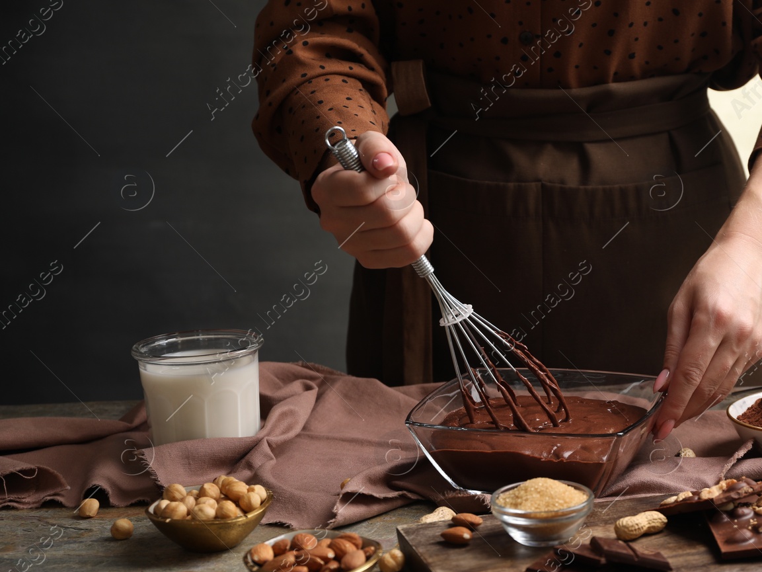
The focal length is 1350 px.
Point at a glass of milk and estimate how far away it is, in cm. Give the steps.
Position in the image: (200, 384)
Endpoints: (143, 385), (258, 382)
Size in the image = sqrt((258 - 143)**2 + (385 - 382)**2) = 115 px
True size ~ 9.4 cm
Depth = focal length * true size / size in the image = 1350 * 9.4 / 115 = 110.3 cm
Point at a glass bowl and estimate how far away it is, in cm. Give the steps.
Position in the image: (534, 448)
Endpoints: (422, 449), (650, 422)
Size in the image = sqrt((650 - 422)**2 + (449 - 422)**2) = 230 px
True size ~ 17.1 cm
Depth = focal length * true size / size in the image = 1350 * 17.1 / 230 = 100.4 cm
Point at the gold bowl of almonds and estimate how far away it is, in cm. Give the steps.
Position in the image: (312, 565)
Endpoints: (248, 569), (378, 561)
Size in the image = sqrt((378 - 248)**2 + (569 - 561)**2) = 130 px
True size ~ 8.2 cm
Depth = focal length * true size / size in the image = 1350 * 8.2 / 130 = 85.2 cm
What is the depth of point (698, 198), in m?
1.302
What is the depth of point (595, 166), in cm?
127.2
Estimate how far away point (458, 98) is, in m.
1.266
